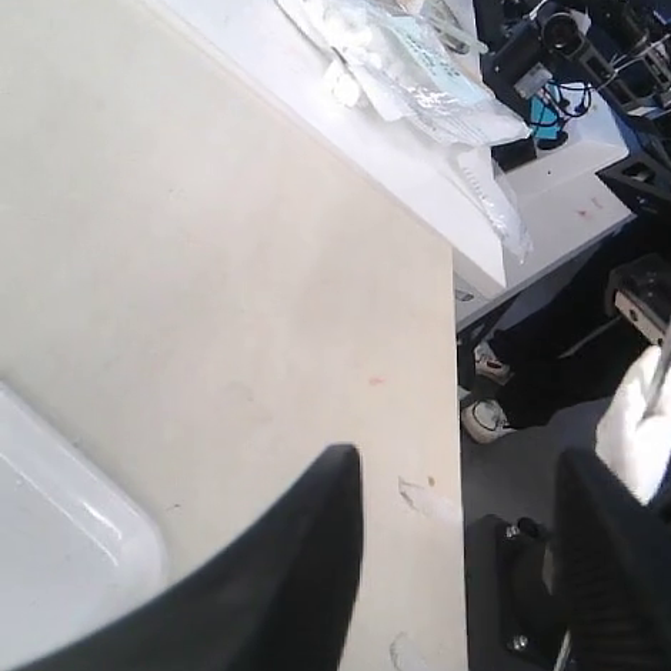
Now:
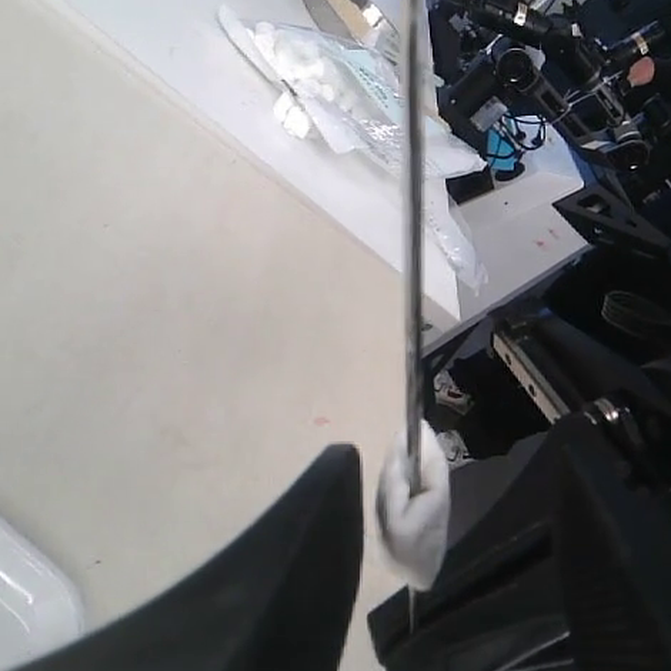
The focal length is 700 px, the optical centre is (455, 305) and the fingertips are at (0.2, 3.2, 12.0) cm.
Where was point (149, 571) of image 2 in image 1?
[222, 516]
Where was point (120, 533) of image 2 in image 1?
[195, 479]
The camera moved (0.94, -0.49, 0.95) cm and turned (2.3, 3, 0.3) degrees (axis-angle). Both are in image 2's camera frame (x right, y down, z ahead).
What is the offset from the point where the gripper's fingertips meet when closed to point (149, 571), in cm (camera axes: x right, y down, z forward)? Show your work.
Same point in image 1: (222, 516)
Lens distortion: small
With the camera's turn undone = (222, 516) rotated by (-2.3, -3, -0.3) degrees = (178, 553)
Parallax in x = 178 - 149 = 29 px
Pixels from centre = 178 - 455 = -277 px
Depth = (focal length * move right - pixels from centre * move ahead) / parallax = (700 * 0.94 - (-277) * 0.95) / 29 = (658 - (-263.15)) / 29 = 921.15 / 29 = 31.8 cm
Right of the camera ~ -13.7 cm
Down from the camera ~ 11.9 cm
From the fingertips = (right, down, depth) - fingertips = (-13.7, 11.9, 31.8) - (0.2, 3.2, 12.0) = (-13.9, 8.7, 19.8) cm
Between the fingers? no
